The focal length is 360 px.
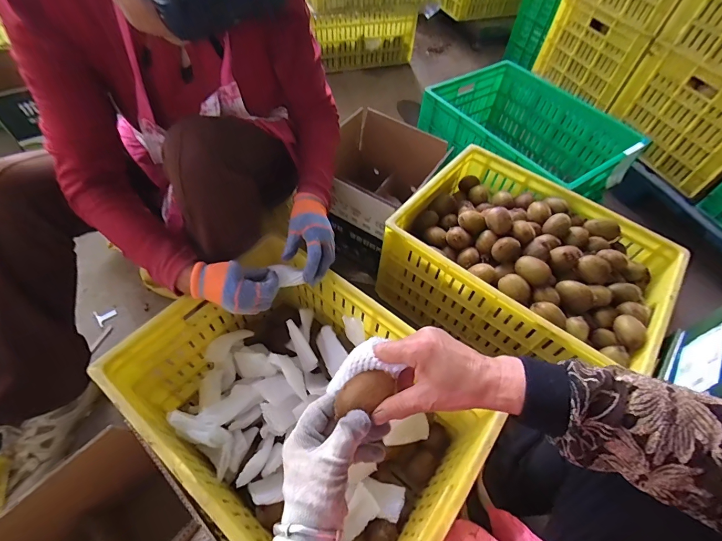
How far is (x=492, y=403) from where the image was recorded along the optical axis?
310 millimetres

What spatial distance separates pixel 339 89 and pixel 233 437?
143.1 centimetres

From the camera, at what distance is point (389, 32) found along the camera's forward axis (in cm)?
145.3

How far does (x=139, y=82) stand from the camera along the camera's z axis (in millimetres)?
524

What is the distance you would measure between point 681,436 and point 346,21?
5.119ft

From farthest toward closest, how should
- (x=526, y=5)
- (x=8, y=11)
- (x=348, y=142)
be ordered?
(x=526, y=5), (x=348, y=142), (x=8, y=11)

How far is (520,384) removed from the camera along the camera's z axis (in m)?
0.306

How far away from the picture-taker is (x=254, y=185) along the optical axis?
0.560 meters

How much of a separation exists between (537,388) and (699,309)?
41.84 inches

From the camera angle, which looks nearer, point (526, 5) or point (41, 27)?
point (41, 27)

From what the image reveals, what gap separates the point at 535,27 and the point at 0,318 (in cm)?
176.6

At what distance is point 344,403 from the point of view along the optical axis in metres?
0.333

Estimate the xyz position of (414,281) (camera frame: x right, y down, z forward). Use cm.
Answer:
(11.4, 2.3, 76.6)

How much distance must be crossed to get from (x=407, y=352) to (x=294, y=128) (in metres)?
0.547

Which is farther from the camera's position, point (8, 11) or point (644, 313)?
point (644, 313)

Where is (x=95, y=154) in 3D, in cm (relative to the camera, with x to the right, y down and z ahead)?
(-37.4, -16.4, 51.0)

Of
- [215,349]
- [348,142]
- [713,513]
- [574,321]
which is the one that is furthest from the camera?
[348,142]

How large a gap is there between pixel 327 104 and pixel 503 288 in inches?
18.43

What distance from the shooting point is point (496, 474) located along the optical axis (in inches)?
22.39

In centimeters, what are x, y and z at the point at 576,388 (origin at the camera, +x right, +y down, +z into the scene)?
(17.5, 9.6, 29.3)

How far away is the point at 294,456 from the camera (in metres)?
0.323

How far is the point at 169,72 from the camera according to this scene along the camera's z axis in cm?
54.0

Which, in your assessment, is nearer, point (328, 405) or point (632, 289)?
point (328, 405)
